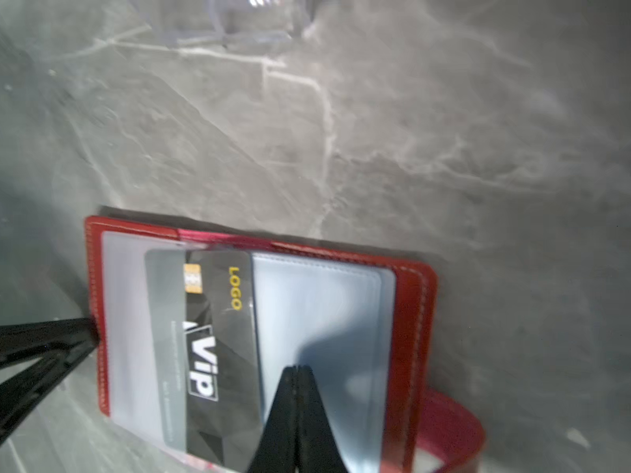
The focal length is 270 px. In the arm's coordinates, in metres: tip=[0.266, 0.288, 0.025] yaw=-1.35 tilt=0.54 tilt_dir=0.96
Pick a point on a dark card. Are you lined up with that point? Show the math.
Dark card: pixel (223, 327)
Going straight down, the gripper lands at: (302, 362)
Gap right in the picture ≈ -0.031 m
Gap up in the picture ≈ 0.012 m
Picture right, in the arm's axes = (cos(yaw), sin(yaw)) = (cos(-1.35), sin(-1.35)) = (0.219, -0.976)
Picture up, in the arm's axes = (-sin(yaw), cos(yaw)) = (0.976, 0.219)
Move = gap right · picture right + gap up · picture up = -0.031 · (0.219, -0.976) + 0.012 · (0.976, 0.219) = (0.005, 0.033) m
Target = tip + move = (0.266, 0.288) + (0.005, 0.033) = (0.271, 0.321) m
Length of the move = √(0.005² + 0.033²) = 0.033 m
Lined up (within 0.02 m)? 0.033 ≥ 0.02, so no
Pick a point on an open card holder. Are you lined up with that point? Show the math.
Open card holder: pixel (411, 327)
Going straight down, the gripper lands at: (302, 362)
Gap right in the picture ≈ 0.039 m
Gap up in the picture ≈ 0.021 m
Picture right, in the arm's axes = (cos(yaw), sin(yaw)) = (cos(-1.35), sin(-1.35)) = (0.219, -0.976)
Picture up, in the arm's axes = (-sin(yaw), cos(yaw)) = (0.976, 0.219)
Move = gap right · picture right + gap up · picture up = 0.039 · (0.219, -0.976) + 0.021 · (0.976, 0.219) = (0.029, -0.033) m
Target = tip + move = (0.266, 0.288) + (0.029, -0.033) = (0.295, 0.255) m
Length of the move = √(0.029² + (-0.033)²) = 0.044 m
Lined up (within 0.02 m)? 0.044 ≥ 0.02, so no
